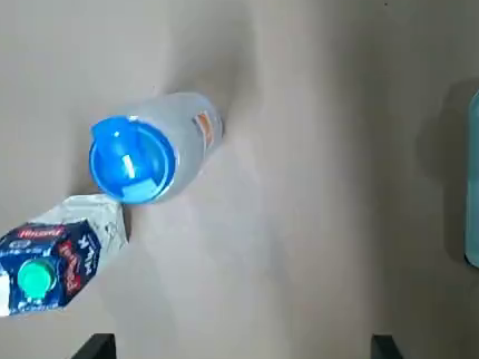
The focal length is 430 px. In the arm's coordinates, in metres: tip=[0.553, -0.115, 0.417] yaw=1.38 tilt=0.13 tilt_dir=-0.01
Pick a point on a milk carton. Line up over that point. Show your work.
Milk carton: at (52, 258)
Going straight down, the gripper lands at: (260, 158)
Offset right in the picture ≈ -0.195 m
Offset up in the picture ≈ -0.064 m
Picture right, in the arm's axes = (cos(yaw), sin(yaw)) = (cos(1.38), sin(1.38)) = (0.190, 0.982)
Picture up, in the arm's axes = (-sin(yaw), cos(yaw)) = (-0.982, 0.190)
Move = offset right * picture right + offset up * picture up = -0.195 * (0.190, 0.982) + (-0.064) * (-0.982, 0.190) = (0.026, -0.204) m
Target = tip + move = (0.553, -0.115) + (0.026, -0.204) = (0.579, -0.319) m
Length of the move = sqrt(0.026^2 + (-0.204)^2) = 0.206 m
Lined up already (within 0.02 m)? 0.206 >= 0.02, so no
